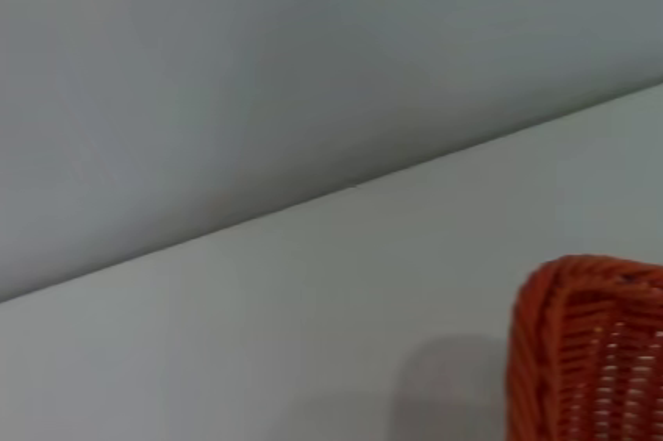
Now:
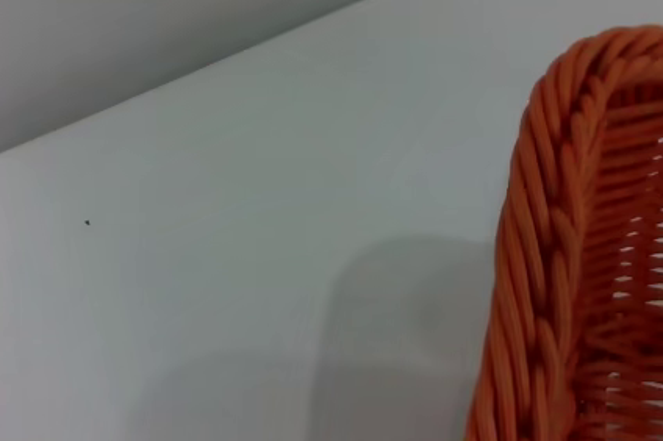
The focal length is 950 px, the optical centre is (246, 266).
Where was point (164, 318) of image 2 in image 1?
[330, 376]
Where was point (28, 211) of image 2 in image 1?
[228, 280]
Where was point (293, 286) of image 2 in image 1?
[430, 364]
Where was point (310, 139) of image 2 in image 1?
[450, 248]
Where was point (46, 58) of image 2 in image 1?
[249, 162]
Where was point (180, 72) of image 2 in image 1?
[344, 178]
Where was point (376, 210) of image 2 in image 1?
[499, 312]
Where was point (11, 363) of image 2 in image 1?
[214, 395]
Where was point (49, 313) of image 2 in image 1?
[242, 361]
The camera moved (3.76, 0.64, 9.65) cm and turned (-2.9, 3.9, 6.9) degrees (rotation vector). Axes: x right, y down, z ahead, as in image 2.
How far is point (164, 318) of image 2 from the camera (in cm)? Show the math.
Match in image 1: (330, 376)
Lens distortion: small
With the camera's turn undone = (330, 376) rotated by (2.9, -3.9, -6.9) degrees = (275, 320)
Parallax in x = 275 - 164 = 111 px
Pixels from centre = 275 - 246 = 29 px
Depth = (focal length × move right - pixels from centre × move ahead) / parallax = (950 × 3.76 - 29 × 9.65) / 111 = (3572 - 279.85) / 111 = 3292.15 / 111 = 29.7 cm
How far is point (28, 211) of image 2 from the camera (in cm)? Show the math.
Match in image 1: (228, 280)
Lens distortion: small
With the camera's turn undone = (228, 280) rotated by (2.9, -3.9, -6.9) degrees = (162, 238)
Parallax in x = 162 - 28 = 134 px
Pixels from centre = 162 - 246 = -84 px
Depth = (focal length × move right - pixels from centre × move ahead) / parallax = (950 × 3.76 - (-84) × 9.65) / 134 = (3572 - (-810.6)) / 134 = 4382.6 / 134 = 32.7 cm
